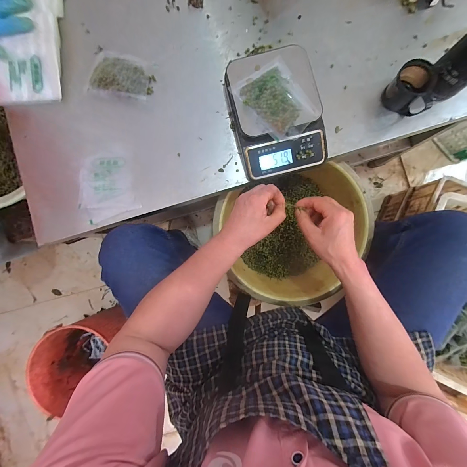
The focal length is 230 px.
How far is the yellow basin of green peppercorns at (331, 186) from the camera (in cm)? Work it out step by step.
Edges: (227, 273), (374, 229)
True size ≈ 39.0 cm
Size in pixels = √((374 - 227)² + (273 - 229)²) = 153 px
Depth = focal length · true size / size in pixels = 230 · 39.0 / 153 = 58.6 cm
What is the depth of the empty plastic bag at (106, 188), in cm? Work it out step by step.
Edges: (99, 154), (99, 224)
True size ≈ 14.0 cm
Size in pixels = 224 - 154 = 70 px
Depth = focal length · true size / size in pixels = 230 · 14.0 / 70 = 46.0 cm
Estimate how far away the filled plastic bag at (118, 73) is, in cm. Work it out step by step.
Edges: (92, 69), (156, 81)
True size ≈ 12.9 cm
Size in pixels = √((156 - 92)² + (81 - 69)²) = 65 px
Depth = focal length · true size / size in pixels = 230 · 12.9 / 65 = 45.6 cm
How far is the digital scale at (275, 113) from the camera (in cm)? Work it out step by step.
Edges: (261, 52), (291, 172)
True size ≈ 22.4 cm
Size in pixels = √((291 - 261)² + (172 - 52)²) = 124 px
Depth = focal length · true size / size in pixels = 230 · 22.4 / 124 = 41.5 cm
